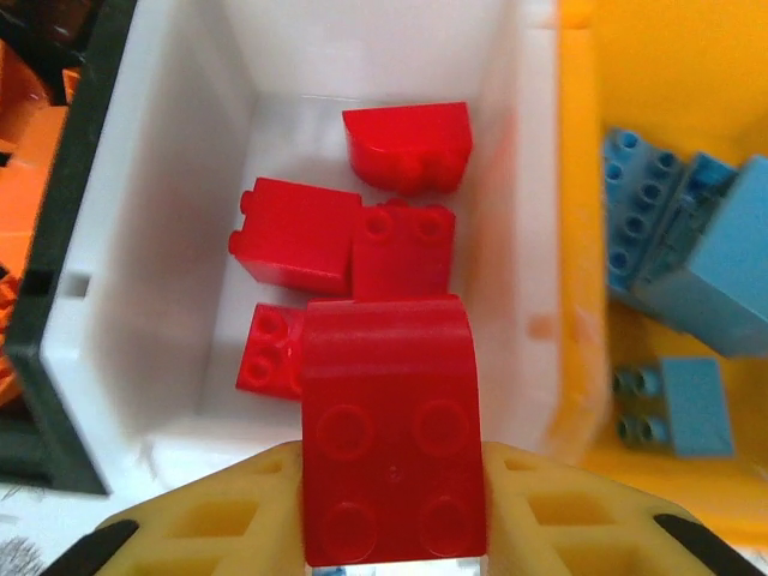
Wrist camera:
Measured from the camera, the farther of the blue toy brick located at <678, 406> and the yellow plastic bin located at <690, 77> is the yellow plastic bin.
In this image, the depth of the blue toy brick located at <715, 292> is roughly 5.4 inches.
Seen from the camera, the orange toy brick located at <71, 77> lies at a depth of 6.9 inches.
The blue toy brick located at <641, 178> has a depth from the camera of 7.1 inches.
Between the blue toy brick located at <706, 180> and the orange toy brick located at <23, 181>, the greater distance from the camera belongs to the blue toy brick.
